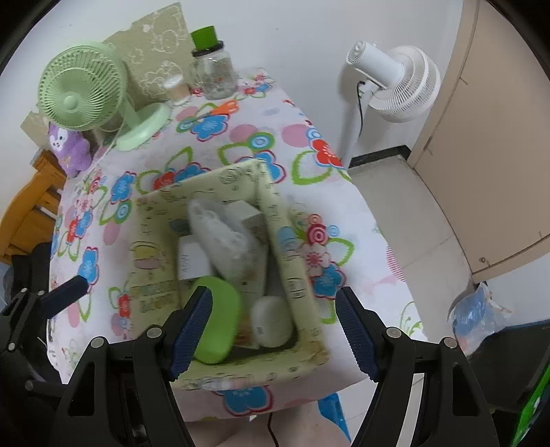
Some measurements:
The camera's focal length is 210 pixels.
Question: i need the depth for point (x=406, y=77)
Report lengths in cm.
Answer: 37.4

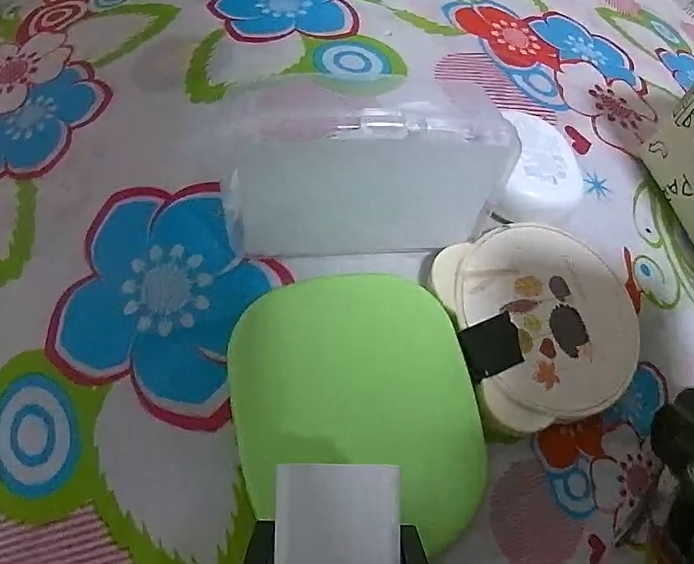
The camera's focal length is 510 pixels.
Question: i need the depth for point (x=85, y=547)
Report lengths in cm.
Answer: 12.2

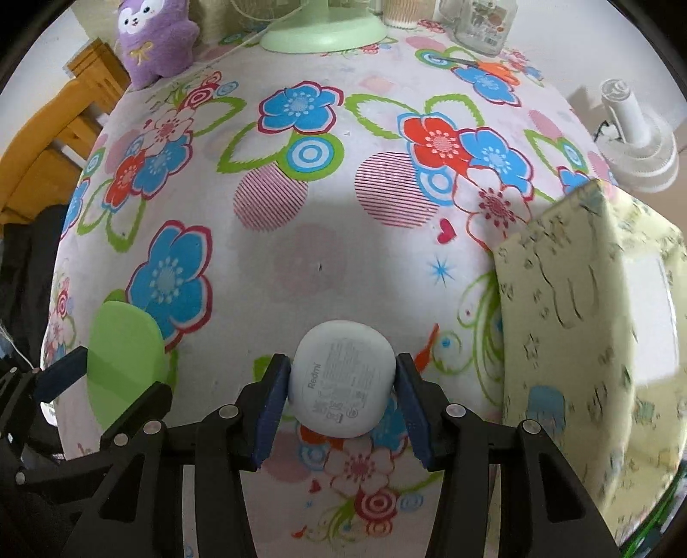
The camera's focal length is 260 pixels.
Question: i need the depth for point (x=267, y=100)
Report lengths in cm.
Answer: 19.3

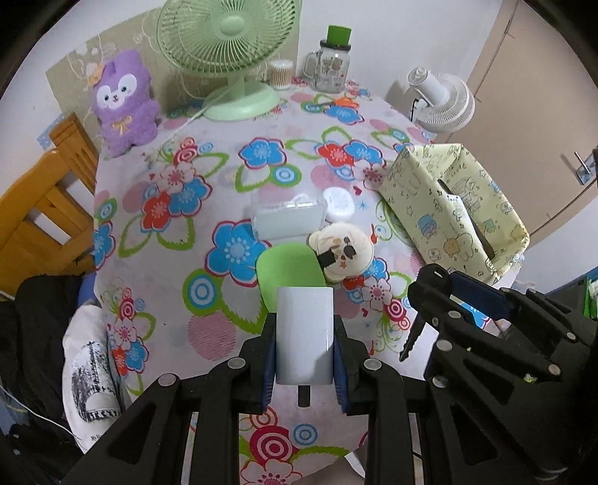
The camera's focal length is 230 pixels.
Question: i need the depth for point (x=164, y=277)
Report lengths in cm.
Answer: 25.2

